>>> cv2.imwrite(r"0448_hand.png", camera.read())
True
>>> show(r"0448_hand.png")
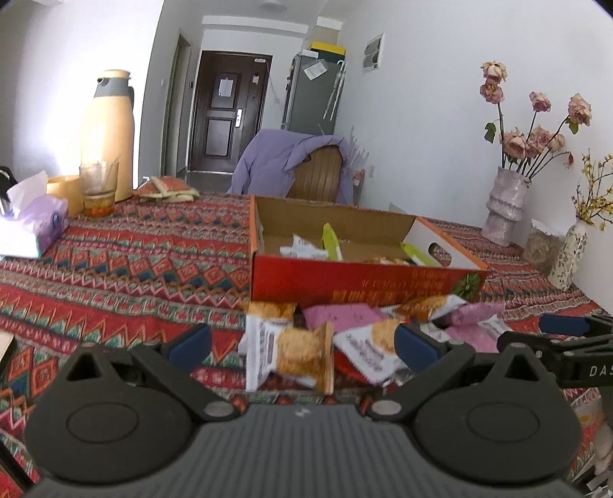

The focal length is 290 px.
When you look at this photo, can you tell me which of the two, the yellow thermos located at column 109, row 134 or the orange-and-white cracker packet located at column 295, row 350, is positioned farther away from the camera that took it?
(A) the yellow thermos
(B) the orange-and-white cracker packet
A
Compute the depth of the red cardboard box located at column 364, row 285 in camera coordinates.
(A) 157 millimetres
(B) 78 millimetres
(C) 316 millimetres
C
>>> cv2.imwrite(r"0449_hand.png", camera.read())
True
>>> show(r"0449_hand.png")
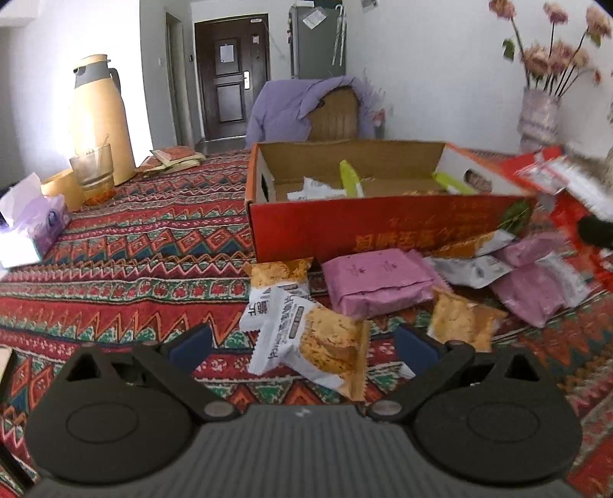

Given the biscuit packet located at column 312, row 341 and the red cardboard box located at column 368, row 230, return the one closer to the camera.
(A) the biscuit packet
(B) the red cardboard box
A
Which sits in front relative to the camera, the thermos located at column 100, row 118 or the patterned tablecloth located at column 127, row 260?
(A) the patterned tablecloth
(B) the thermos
A
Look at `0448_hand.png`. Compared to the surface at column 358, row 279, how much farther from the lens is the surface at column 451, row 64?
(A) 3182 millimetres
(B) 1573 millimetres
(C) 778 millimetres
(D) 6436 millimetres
C
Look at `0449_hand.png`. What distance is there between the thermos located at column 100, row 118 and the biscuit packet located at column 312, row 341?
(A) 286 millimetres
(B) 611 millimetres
B
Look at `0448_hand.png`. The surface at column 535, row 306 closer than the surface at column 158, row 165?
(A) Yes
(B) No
A
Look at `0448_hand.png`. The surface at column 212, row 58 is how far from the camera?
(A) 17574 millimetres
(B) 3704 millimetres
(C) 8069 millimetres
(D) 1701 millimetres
B
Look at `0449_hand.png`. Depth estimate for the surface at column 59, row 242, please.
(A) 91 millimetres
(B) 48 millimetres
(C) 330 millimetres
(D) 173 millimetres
C
